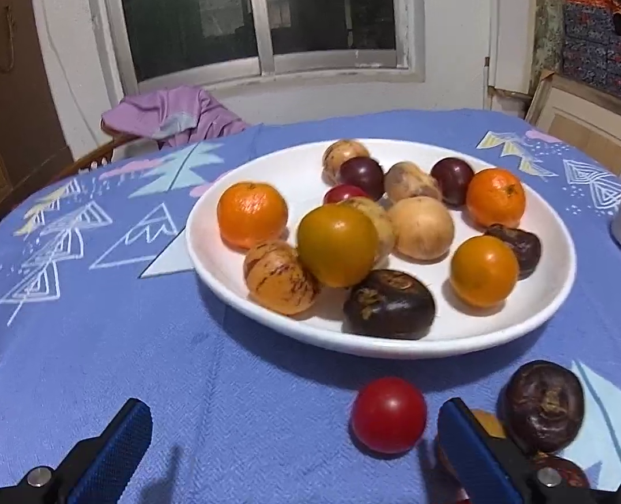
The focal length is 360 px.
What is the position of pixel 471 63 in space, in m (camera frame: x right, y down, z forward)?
(0.645, -0.783, 1.184)

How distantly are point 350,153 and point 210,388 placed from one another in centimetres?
21.4

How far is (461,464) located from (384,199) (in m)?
0.215

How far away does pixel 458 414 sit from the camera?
3.66 inches

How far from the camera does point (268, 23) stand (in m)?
1.124

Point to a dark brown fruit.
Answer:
(544, 406)

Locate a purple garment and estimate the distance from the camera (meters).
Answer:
[179, 116], 0.896 meters

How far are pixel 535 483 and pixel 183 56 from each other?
1.495 metres

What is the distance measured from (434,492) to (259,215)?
0.579ft

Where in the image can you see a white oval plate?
[547,294]

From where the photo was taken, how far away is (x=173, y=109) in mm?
899

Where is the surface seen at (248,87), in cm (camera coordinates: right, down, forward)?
(-21.5, -60.9, 119.0)

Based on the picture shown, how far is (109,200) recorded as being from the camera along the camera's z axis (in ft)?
1.151

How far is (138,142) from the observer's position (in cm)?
113.3

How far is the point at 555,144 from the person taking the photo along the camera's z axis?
428 mm

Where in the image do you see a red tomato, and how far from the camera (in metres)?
[388, 415], 0.115 metres

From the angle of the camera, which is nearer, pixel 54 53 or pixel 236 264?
pixel 236 264

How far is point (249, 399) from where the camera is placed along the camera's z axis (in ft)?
0.496

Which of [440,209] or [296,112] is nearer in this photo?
[440,209]

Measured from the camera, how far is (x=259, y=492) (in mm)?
114
